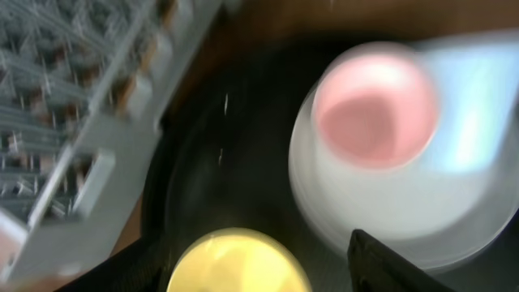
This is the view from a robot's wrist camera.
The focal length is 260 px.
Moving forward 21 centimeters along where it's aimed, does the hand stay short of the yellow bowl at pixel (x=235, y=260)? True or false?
False.
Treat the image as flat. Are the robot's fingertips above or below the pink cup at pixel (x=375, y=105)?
Below.
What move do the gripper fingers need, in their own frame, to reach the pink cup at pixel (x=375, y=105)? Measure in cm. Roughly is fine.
Right: 11 centimeters / up: 0 centimeters / forward: 17 centimeters.
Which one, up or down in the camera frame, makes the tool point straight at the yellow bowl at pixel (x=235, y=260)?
Down.
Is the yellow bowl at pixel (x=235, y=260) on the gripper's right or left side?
Left.
